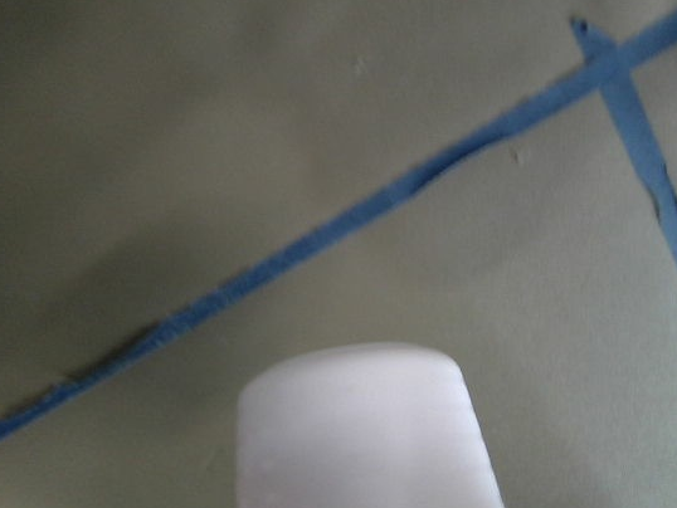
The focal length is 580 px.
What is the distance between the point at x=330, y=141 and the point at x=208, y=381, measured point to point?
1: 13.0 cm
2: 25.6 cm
1
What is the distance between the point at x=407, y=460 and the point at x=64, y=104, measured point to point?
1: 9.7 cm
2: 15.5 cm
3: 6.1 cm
2
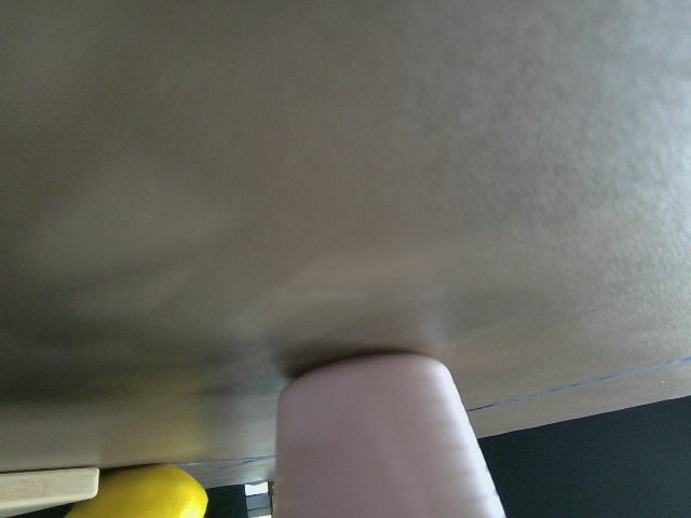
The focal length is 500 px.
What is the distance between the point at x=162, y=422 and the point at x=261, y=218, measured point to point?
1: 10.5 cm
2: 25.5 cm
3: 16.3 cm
3
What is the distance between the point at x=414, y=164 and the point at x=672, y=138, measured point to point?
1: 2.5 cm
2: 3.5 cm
2
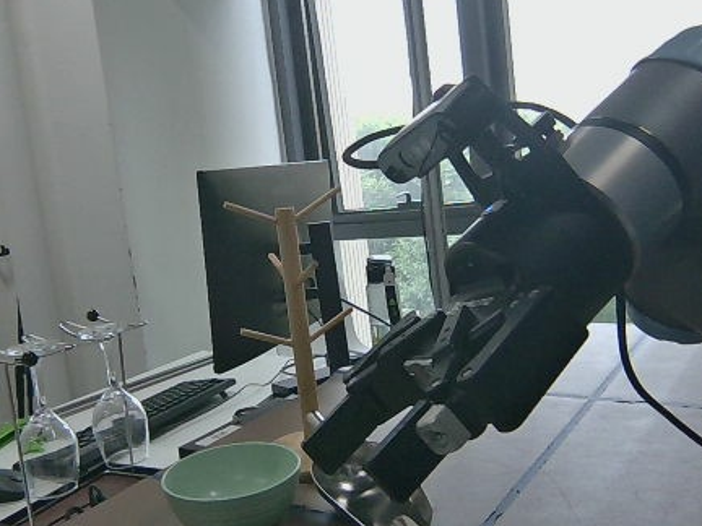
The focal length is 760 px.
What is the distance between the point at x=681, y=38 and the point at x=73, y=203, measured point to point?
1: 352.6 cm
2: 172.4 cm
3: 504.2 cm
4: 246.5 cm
4
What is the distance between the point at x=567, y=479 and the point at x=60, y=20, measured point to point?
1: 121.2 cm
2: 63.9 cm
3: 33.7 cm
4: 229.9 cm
4
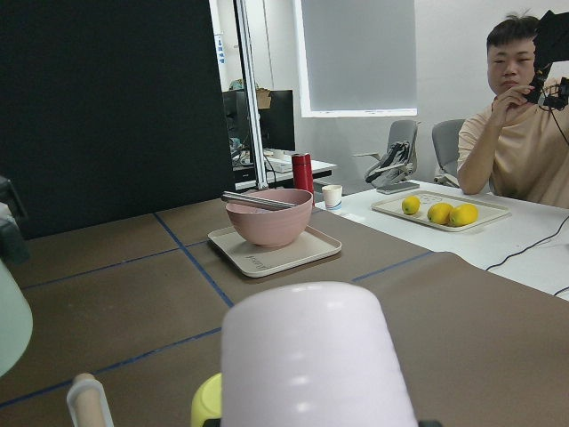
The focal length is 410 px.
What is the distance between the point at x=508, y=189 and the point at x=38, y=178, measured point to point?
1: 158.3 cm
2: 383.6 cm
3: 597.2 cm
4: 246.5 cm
1
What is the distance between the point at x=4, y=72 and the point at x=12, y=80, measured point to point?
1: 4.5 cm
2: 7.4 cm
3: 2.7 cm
3
